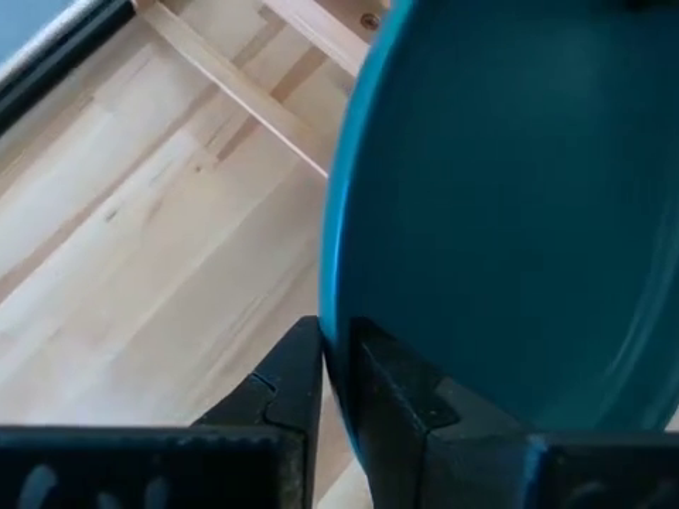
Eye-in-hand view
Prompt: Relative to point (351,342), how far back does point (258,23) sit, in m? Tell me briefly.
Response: Depth difference is 0.286 m.

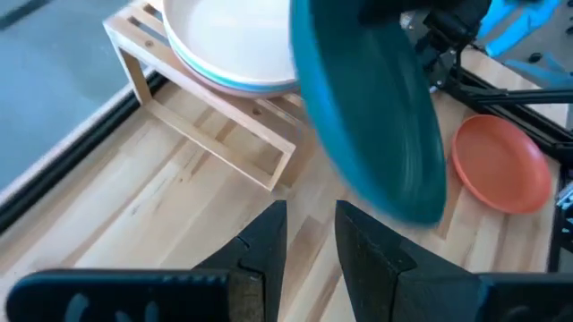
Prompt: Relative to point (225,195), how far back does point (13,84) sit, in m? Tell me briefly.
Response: Depth difference is 0.871 m.

